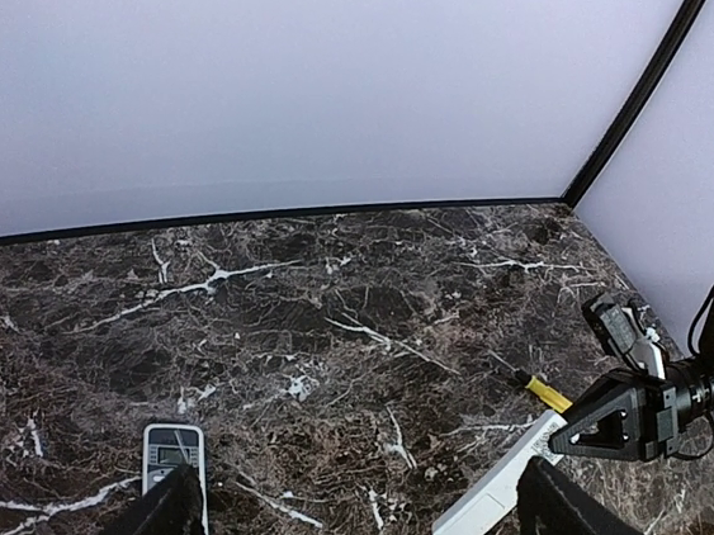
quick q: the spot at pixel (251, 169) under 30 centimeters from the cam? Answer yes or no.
No.
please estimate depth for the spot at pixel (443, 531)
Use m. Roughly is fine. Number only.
0.32
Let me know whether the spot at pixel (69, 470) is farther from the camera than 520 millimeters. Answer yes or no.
No.
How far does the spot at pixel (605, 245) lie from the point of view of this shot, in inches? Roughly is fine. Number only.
35
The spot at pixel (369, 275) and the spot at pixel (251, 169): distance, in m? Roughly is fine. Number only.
0.21
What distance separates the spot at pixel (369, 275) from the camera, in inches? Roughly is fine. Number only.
22
